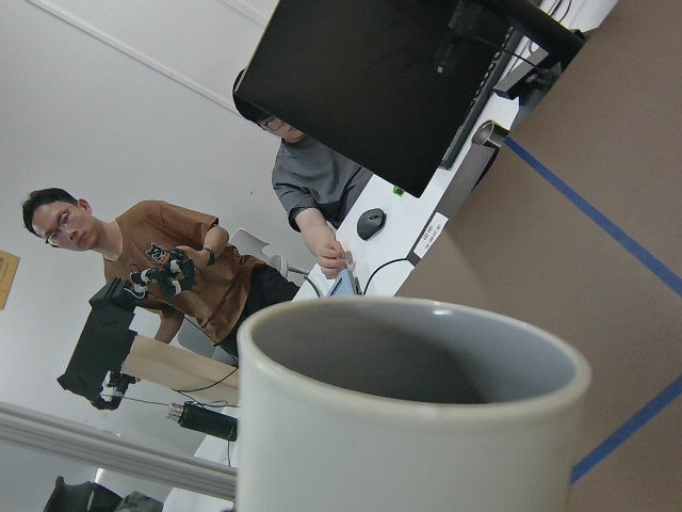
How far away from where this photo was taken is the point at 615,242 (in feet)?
1.466

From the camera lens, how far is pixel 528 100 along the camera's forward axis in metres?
0.794

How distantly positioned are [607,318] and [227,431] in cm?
135.8

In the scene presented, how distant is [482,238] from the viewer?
634 millimetres

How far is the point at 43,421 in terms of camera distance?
82.8 centimetres

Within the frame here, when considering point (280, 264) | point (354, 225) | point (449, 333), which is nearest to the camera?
point (449, 333)

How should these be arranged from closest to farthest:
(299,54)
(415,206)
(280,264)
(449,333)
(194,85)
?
(449,333) → (299,54) → (415,206) → (280,264) → (194,85)

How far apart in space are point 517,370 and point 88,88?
2713 millimetres

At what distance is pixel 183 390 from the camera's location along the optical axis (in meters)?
1.653

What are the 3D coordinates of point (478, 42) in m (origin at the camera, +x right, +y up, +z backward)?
(0.206, 0.319, -0.742)

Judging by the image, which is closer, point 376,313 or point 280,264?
point 376,313

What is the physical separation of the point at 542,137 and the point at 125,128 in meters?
2.362

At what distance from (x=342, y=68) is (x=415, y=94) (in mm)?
117

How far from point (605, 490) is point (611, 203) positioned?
0.255m

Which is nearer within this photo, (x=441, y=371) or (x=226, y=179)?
(x=441, y=371)

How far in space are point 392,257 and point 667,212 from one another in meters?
0.690

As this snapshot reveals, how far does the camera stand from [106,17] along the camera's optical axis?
2255mm

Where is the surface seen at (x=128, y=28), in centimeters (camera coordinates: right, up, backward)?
(-99.3, 105.0, -228.3)

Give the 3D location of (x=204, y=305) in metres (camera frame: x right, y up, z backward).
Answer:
(-0.544, -0.201, -1.938)

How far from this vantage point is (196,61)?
7.796 ft

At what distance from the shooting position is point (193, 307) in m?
1.956

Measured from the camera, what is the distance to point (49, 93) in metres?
2.378
